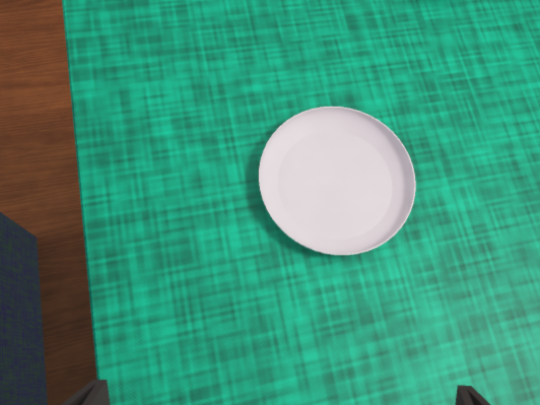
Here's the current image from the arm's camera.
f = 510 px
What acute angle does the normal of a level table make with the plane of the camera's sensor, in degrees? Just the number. 71
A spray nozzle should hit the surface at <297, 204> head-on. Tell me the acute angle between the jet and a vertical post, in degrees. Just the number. 0
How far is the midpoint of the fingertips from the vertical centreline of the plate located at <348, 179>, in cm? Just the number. 17.5
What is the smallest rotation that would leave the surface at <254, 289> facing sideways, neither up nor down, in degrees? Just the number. 90
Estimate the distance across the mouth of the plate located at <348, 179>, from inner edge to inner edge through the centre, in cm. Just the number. 13.0
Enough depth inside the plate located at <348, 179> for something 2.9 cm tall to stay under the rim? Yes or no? no
